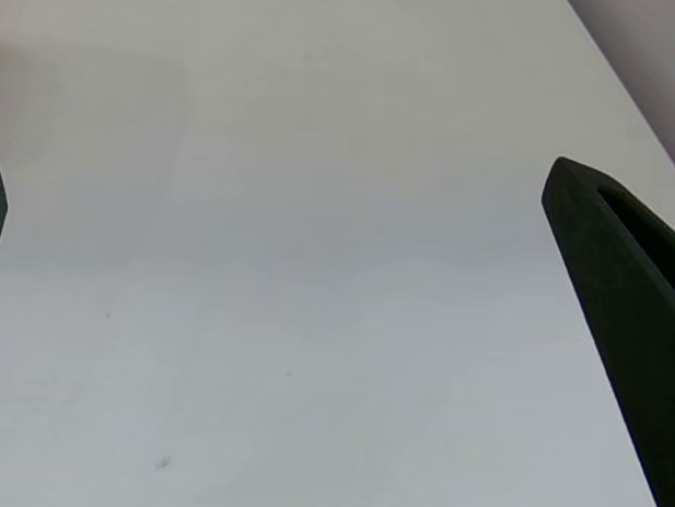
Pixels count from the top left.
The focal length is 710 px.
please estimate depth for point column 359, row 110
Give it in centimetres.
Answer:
47.1 centimetres.
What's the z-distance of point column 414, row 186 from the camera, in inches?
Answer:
16.7 inches.
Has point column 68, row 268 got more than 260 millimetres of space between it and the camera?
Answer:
Yep.
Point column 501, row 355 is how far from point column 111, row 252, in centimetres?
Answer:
19.5 centimetres.
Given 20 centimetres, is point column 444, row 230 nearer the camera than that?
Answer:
Nope.
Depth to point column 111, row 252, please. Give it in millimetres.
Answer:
345 millimetres.
